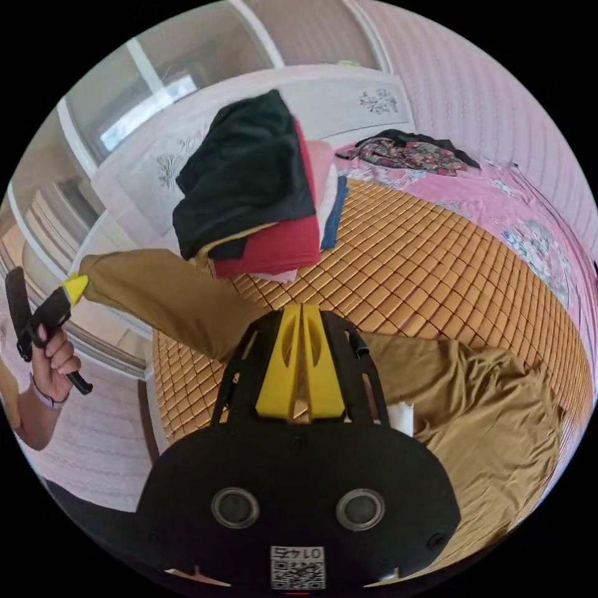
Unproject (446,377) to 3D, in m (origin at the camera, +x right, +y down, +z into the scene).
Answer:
(0.219, 0.110, 0.196)

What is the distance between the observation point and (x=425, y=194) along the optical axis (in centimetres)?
40.1

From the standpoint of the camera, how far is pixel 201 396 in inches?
12.07

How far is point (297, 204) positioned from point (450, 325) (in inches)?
13.03

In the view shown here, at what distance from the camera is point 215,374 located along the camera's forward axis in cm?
32.1

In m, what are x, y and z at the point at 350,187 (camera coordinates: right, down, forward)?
(0.170, -0.407, 0.515)

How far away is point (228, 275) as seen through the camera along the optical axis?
1.370 ft

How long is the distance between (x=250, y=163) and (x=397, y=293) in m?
0.340

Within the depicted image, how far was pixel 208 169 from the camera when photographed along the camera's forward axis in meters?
0.255

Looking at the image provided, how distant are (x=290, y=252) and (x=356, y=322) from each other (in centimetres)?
18.3

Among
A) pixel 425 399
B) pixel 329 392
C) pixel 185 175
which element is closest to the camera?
pixel 329 392

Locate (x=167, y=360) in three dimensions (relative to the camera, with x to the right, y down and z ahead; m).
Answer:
(-0.379, 0.155, 0.394)

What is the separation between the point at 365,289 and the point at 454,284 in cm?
18.3

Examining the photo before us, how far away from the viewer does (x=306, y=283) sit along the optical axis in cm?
36.2

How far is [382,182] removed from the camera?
1.601ft

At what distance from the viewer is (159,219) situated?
556mm

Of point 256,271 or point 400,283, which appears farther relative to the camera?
point 256,271

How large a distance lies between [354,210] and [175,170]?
28.10 inches

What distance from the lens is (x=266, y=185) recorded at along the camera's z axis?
0.248 metres

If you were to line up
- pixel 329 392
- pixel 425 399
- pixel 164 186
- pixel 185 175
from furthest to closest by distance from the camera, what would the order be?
pixel 164 186 > pixel 185 175 > pixel 425 399 > pixel 329 392

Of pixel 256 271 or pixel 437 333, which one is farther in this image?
pixel 256 271

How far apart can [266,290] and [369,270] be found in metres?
0.223
